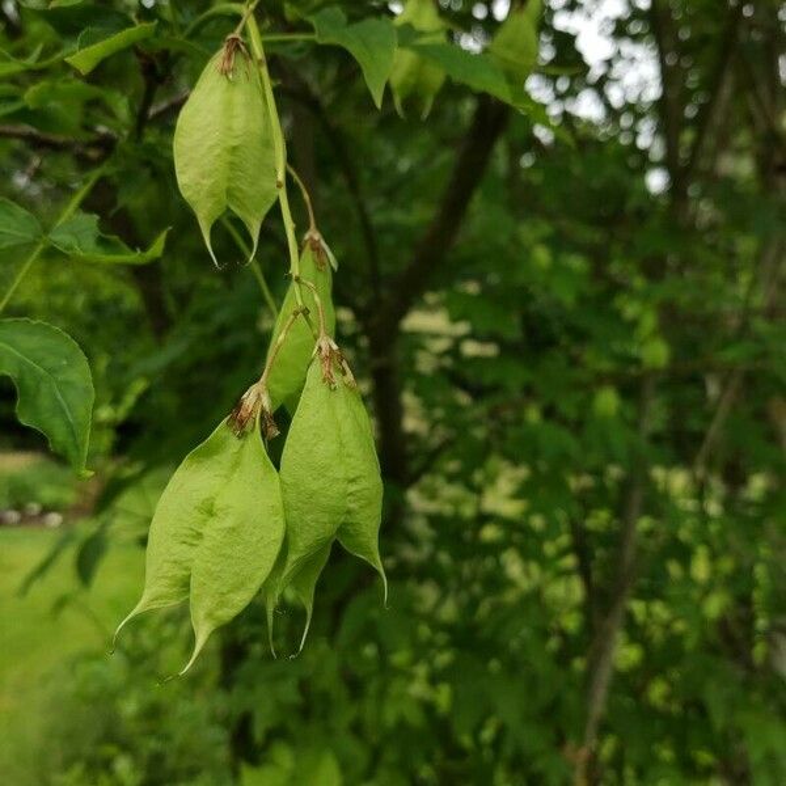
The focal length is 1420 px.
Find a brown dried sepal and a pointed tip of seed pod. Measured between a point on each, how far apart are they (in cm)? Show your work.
Brown dried sepal: pixel (252, 413), depth ≈ 26.7 cm
Pointed tip of seed pod: pixel (197, 650), depth ≈ 25.9 cm
Offset in the image plane ≈ 4.4 cm
Depth offset = 26.7 - 25.9 = 0.8 cm
Distance = √(offset in the image plane² + depth offset²) = √(4.4² + 0.8²) = 4.5 cm
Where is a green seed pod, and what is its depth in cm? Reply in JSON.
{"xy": [215, 532], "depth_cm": 26.3}
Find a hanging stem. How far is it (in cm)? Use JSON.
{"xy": [279, 152], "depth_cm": 27.9}
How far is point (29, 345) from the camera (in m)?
0.293
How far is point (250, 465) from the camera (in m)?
0.265
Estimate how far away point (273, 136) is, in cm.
28.7
